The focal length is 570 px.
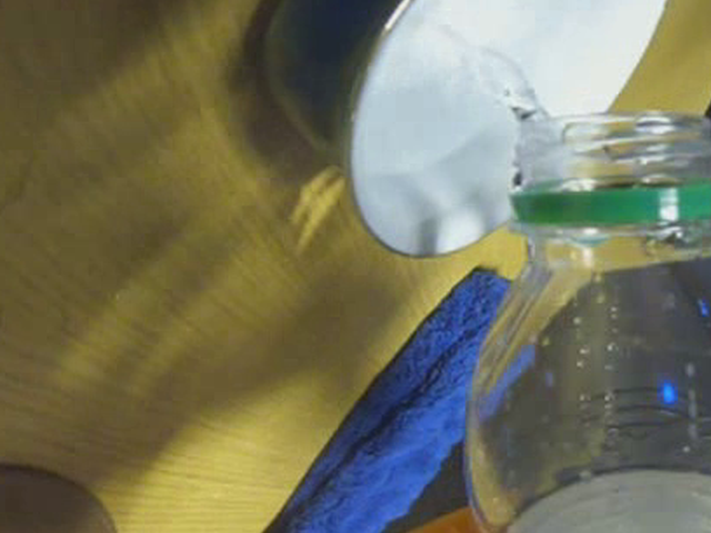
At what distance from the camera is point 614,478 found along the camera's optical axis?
0.245 ft

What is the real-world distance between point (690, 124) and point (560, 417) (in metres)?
0.056

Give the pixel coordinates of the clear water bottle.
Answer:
(638, 398)

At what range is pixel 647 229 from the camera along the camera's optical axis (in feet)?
0.231

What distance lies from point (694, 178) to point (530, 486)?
6.4 cm

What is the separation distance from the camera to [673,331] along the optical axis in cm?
7.2

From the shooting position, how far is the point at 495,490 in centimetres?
9.0

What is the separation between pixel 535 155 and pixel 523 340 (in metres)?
0.034

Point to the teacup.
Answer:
[509,68]

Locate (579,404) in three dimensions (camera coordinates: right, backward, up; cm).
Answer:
(3.4, -7.8, -2.5)

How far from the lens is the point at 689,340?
7.1 centimetres

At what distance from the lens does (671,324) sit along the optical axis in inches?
2.84

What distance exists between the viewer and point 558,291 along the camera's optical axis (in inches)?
3.24

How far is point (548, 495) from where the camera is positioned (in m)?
0.082

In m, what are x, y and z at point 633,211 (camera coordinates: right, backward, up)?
(0.038, -0.069, 0.009)
